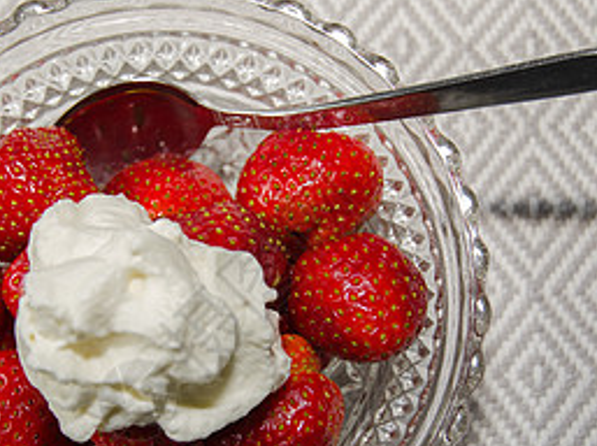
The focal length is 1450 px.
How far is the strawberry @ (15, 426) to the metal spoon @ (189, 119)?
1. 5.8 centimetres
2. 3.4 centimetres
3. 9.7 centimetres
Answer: 3
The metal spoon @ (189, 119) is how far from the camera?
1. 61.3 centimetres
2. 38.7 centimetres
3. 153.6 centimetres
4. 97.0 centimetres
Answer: 2
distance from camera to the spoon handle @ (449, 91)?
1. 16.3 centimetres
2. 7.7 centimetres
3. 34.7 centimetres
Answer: 3
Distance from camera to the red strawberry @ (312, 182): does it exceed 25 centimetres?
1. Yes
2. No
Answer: 1
